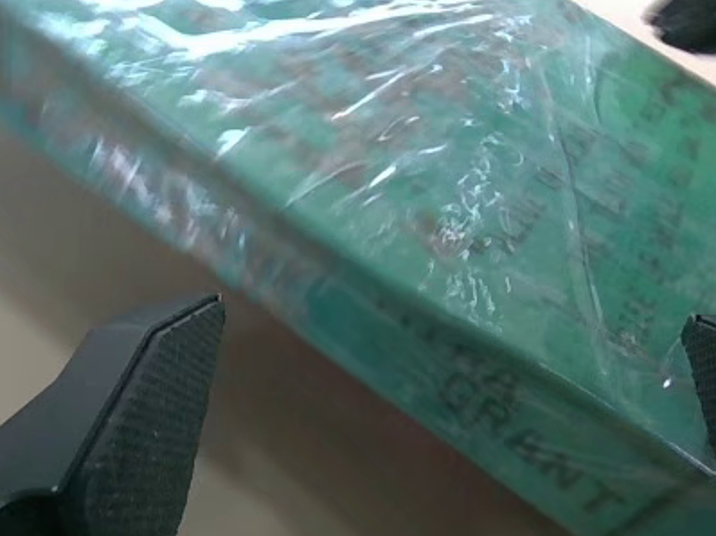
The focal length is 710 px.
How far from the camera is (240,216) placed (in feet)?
0.407

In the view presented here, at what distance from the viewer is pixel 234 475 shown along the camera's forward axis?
0.140 meters

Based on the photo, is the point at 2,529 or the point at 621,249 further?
the point at 621,249

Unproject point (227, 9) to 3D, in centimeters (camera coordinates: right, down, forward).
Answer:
(-2.7, -5.4, 15.2)

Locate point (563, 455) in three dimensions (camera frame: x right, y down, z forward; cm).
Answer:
(3.6, 3.3, 12.1)

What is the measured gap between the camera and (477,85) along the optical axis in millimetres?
170

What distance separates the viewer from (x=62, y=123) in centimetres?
13.4

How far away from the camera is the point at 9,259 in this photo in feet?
0.512

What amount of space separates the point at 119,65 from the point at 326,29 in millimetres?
53

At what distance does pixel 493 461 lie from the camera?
5.01 inches

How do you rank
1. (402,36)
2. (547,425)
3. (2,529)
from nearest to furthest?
(2,529), (547,425), (402,36)

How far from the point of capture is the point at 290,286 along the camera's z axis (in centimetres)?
12.8

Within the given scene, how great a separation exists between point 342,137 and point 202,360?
0.193 feet

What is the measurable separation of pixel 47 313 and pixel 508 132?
10.7 cm

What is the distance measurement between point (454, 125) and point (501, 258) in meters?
0.041

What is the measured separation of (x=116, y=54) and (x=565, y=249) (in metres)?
0.090

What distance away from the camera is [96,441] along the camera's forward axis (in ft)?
0.211

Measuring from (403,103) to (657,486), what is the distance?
9.1 cm

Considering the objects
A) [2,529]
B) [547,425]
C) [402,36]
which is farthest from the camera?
[402,36]

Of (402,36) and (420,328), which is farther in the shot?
(402,36)

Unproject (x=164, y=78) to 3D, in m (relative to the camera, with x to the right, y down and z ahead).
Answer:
(-0.035, -0.034, 0.130)

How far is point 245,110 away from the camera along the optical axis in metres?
0.132
